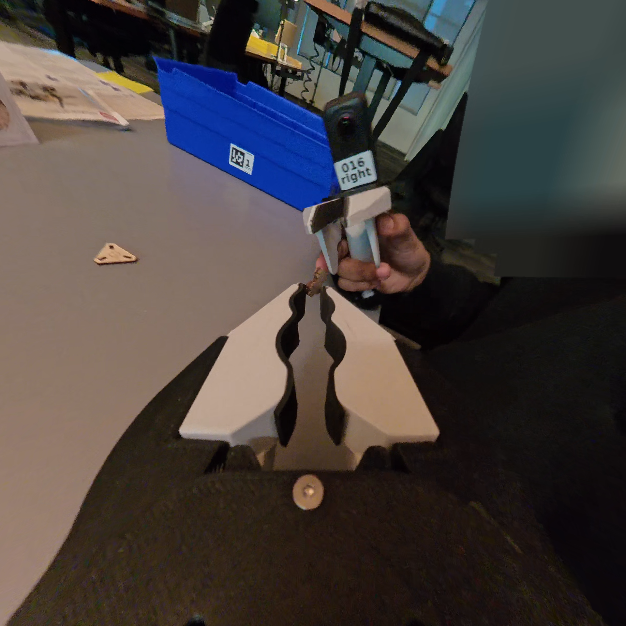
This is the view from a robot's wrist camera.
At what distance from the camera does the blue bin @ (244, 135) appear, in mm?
about 381 mm
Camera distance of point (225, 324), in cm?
about 22 cm
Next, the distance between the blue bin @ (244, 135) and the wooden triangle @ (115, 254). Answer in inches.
about 10 in
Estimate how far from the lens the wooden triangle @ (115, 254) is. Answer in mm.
about 229 mm
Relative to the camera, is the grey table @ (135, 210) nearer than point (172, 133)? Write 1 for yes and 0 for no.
1
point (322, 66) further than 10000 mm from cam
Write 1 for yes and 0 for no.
0
